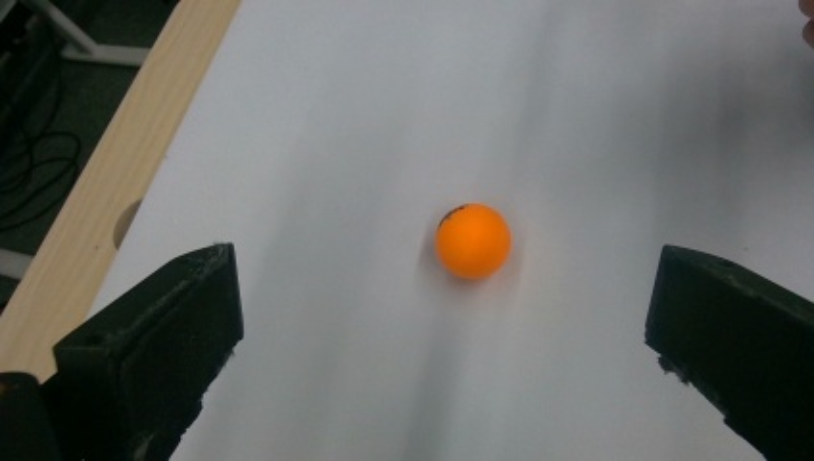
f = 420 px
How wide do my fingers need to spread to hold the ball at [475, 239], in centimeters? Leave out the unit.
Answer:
3.9
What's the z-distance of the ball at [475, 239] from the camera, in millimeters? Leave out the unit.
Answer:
208
